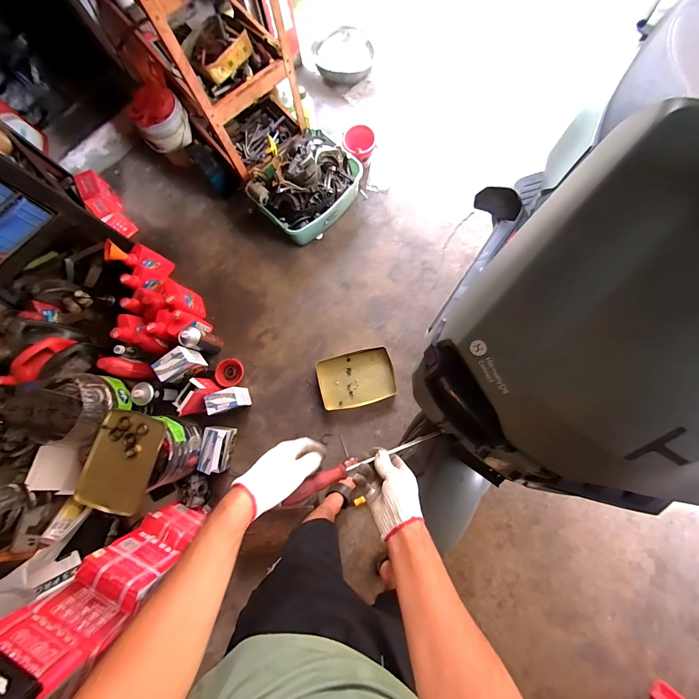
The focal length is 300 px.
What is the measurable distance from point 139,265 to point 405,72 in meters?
1.67

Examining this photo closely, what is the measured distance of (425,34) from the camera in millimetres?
1743

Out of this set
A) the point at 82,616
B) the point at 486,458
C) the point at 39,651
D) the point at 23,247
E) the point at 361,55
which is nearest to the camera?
the point at 486,458

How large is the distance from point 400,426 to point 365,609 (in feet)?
2.51

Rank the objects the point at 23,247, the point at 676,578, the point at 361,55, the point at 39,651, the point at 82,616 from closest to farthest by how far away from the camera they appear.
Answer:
the point at 39,651 < the point at 82,616 < the point at 23,247 < the point at 676,578 < the point at 361,55

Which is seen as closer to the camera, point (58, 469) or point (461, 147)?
point (58, 469)

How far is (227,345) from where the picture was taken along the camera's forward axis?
1.40 metres

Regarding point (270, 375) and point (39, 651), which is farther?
point (270, 375)

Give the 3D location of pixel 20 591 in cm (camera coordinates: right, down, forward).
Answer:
(-89.9, 66.1, 82.9)

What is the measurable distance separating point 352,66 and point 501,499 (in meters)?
2.30

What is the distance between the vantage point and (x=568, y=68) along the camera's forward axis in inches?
56.91

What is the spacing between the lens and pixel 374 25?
5.915ft

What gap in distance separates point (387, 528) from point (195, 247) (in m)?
1.55

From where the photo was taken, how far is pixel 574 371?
0.36 m

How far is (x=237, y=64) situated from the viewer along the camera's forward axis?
1078 mm

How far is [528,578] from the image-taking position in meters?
1.19

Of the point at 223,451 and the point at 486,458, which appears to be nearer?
the point at 486,458

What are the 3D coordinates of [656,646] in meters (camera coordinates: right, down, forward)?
(1.164, 1.125, 1.153)

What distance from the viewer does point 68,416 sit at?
0.98 m

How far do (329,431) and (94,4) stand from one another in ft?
6.27

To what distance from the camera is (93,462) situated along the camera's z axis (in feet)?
3.30

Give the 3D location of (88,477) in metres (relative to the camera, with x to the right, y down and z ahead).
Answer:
(-0.856, 0.419, 0.994)

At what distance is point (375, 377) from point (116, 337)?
1.04 m
